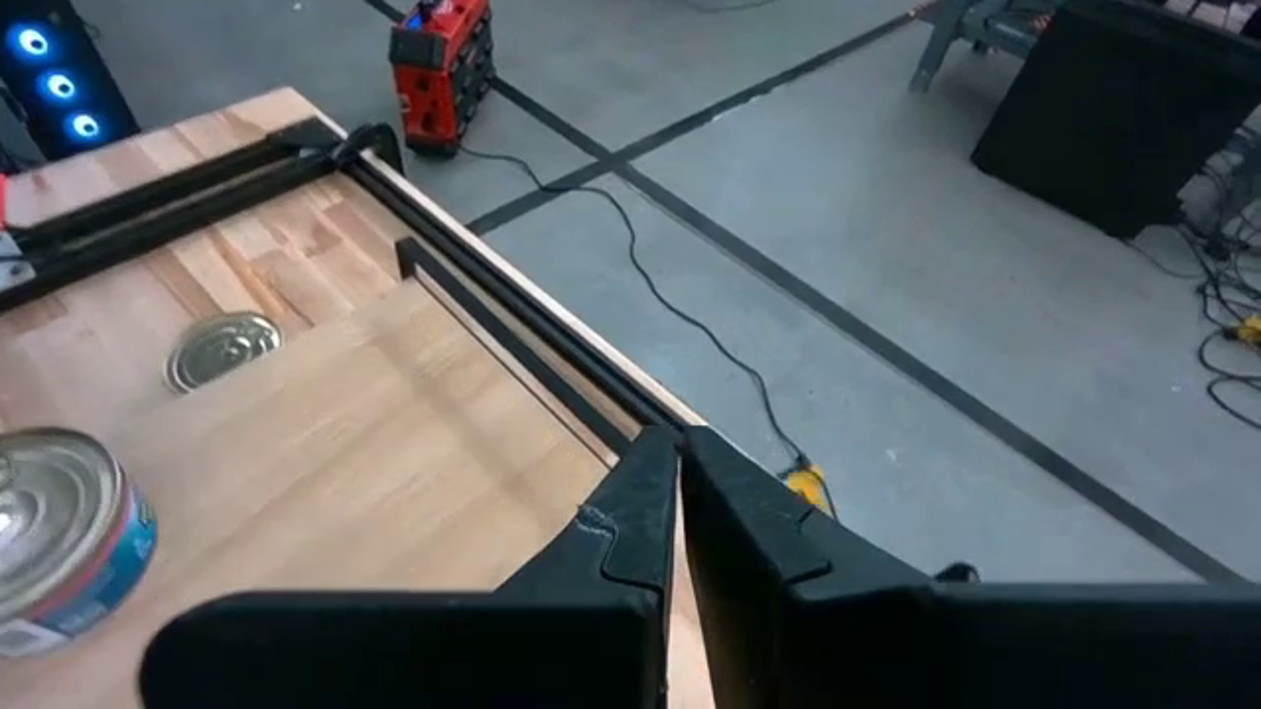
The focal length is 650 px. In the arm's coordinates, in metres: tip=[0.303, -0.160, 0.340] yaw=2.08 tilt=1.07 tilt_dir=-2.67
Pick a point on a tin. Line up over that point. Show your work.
Tin: pixel (75, 518)
Where the gripper would land: below the picture
Gap right in the picture ≈ -0.224 m
Gap up in the picture ≈ 0.059 m
Picture right, in the arm's axes = (cos(yaw), sin(yaw)) = (cos(2.08), sin(2.08)) = (-0.487, 0.873)
Picture up, in the arm's axes = (-sin(yaw), cos(yaw)) = (-0.873, -0.487)
Move = gap right * picture right + gap up * picture up = -0.224 * (-0.487, 0.873) + 0.059 * (-0.873, -0.487) = (0.058, -0.224) m
New position = tip + move = (0.303, -0.160) + (0.058, -0.224) = (0.361, -0.384) m
Length of the move = sqrt(0.058^2 + (-0.224)^2) = 0.231 m
Lined up to begin with (within 0.02 m)? 0.231 >= 0.02, so no
